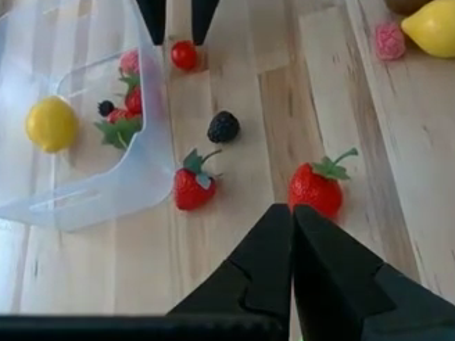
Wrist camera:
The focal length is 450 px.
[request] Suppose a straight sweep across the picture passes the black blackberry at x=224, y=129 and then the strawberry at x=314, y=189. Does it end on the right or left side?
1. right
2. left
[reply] 1
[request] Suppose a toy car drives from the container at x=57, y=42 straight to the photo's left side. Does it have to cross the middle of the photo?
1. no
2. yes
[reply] 1
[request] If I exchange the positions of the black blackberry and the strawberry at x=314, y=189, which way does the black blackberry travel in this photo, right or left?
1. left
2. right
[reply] 2
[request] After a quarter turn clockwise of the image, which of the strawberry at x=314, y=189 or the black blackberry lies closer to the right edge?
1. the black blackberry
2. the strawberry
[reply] 1
